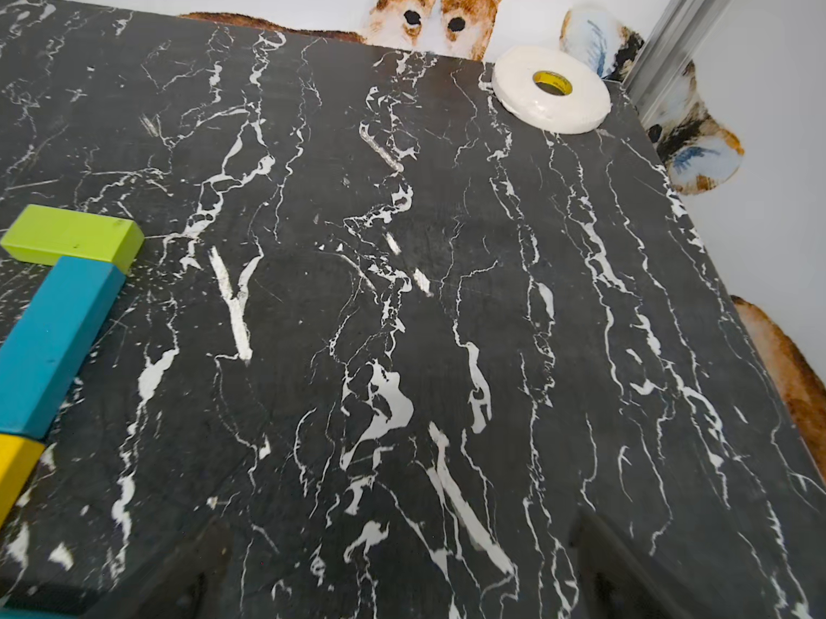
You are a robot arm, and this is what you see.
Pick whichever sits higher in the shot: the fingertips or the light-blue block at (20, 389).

the light-blue block at (20, 389)

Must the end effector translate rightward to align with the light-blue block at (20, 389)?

no

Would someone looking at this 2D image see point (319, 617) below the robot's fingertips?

yes

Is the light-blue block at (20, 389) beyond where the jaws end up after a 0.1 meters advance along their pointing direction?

no

